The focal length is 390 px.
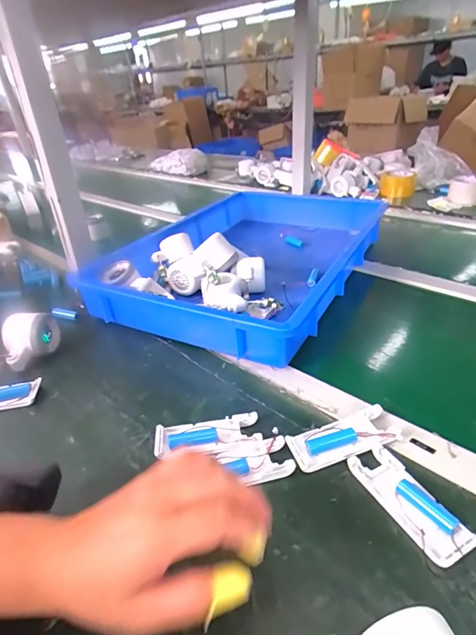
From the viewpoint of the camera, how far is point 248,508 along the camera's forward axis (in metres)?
0.254

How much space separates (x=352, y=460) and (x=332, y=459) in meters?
0.019

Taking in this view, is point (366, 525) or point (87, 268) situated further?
point (87, 268)

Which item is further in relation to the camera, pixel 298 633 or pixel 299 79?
pixel 299 79

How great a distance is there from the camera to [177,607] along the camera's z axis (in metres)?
0.221

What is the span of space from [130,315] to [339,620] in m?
0.419

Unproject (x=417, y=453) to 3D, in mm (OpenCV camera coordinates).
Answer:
(170, 129, 368)

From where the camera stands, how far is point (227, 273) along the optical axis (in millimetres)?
585

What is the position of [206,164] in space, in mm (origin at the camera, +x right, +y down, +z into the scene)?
(-124, -610, 1544)

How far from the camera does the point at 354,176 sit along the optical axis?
44.02 inches

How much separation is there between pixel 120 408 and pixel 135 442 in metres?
0.055

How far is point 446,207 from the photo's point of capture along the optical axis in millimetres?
945

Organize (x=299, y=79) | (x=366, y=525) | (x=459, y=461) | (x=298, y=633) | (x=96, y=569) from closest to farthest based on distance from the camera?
1. (x=96, y=569)
2. (x=298, y=633)
3. (x=366, y=525)
4. (x=459, y=461)
5. (x=299, y=79)

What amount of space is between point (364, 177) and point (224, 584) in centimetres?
112.9

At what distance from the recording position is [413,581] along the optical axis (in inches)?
11.01

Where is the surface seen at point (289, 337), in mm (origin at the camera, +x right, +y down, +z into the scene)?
(57, 22, 428)

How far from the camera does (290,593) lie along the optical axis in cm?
27.9

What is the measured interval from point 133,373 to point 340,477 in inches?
10.72

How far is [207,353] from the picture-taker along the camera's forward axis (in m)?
0.514

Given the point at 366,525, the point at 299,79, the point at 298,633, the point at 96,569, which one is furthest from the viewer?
the point at 299,79

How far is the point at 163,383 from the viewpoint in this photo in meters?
0.471

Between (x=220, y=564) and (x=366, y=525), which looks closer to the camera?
(x=220, y=564)

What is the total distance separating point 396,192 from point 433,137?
20.4 cm
